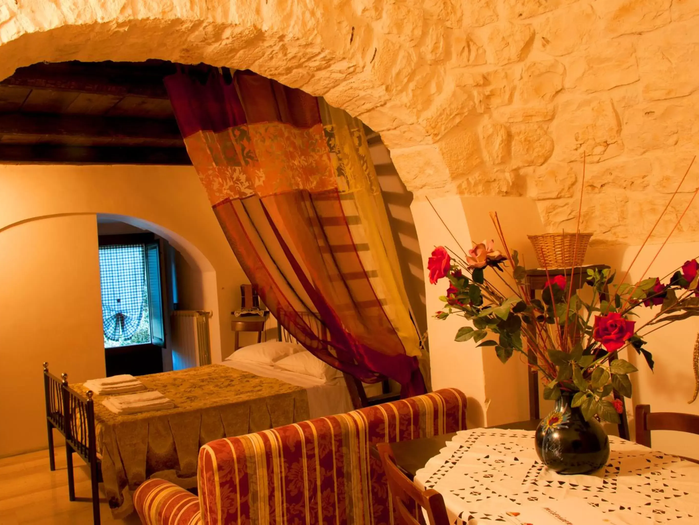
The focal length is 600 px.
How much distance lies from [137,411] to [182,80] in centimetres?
202

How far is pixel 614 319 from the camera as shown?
4.58ft

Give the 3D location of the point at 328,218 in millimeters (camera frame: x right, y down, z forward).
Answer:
(-93, -199, 2733)

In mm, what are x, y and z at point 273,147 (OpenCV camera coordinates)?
(-330, -497, 2623)

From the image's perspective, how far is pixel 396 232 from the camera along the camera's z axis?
149 inches

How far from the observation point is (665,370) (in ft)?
7.24

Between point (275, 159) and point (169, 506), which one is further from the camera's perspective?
point (275, 159)

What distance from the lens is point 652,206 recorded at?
2.24m

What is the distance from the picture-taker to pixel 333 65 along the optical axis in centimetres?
212

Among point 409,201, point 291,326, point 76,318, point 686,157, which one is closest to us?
point 686,157

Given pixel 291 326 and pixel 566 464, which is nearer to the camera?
pixel 566 464

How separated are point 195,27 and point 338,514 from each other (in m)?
1.63

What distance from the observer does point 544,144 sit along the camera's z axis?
242cm

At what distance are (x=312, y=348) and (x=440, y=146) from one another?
40.6 inches

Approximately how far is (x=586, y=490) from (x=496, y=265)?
24.1 inches

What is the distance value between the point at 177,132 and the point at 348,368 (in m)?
2.89

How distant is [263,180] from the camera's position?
2.57m

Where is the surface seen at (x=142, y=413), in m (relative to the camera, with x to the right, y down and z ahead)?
(-1.23, 0.89, 3.59)

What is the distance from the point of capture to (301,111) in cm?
278

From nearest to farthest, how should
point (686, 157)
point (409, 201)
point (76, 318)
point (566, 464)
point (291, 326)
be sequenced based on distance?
point (566, 464), point (686, 157), point (291, 326), point (409, 201), point (76, 318)

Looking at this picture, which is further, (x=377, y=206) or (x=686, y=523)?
(x=377, y=206)

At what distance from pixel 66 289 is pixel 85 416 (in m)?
2.05

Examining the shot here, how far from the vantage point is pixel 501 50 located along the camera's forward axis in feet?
7.68
